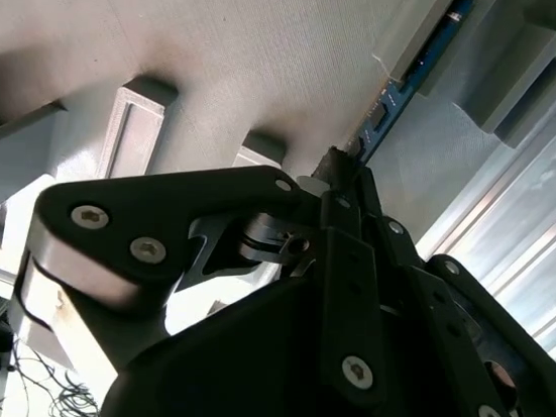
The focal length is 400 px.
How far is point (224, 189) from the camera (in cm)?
10.3
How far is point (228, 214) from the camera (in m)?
0.101
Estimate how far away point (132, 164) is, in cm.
16.1
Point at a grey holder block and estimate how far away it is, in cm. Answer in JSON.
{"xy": [541, 63], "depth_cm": 12.1}
